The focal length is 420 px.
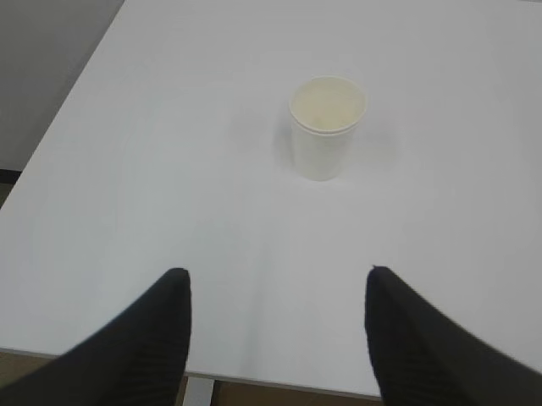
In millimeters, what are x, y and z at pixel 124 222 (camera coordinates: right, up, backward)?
(-141, -32, -402)

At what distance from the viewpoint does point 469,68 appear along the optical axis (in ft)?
1.77

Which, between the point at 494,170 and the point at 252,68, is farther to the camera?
the point at 252,68

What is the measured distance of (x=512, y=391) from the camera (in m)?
0.07

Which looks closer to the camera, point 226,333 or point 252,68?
point 226,333

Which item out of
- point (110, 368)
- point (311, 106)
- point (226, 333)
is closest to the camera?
point (110, 368)

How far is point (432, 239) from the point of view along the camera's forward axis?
0.39 metres

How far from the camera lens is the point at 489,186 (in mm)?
429

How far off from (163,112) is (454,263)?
1.147 feet

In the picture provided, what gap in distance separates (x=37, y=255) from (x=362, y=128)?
1.164ft

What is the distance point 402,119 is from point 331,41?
0.542 ft

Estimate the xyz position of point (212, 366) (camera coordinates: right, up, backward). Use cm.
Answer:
(-4.5, -13.8, -32.5)

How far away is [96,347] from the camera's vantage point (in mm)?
79

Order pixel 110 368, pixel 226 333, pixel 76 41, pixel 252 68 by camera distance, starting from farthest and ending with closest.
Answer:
pixel 76 41, pixel 252 68, pixel 226 333, pixel 110 368

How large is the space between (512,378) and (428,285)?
1.035 feet

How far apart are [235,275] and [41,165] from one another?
0.24 meters

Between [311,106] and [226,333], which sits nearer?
[226,333]

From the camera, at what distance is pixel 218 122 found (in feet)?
1.58

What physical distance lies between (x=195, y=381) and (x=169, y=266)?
0.323ft

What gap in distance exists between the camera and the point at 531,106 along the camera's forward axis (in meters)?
0.50

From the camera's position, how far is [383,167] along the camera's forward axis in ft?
1.46

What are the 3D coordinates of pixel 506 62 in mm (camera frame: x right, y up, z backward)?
(305, 165, -545)

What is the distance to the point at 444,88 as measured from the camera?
20.32 inches
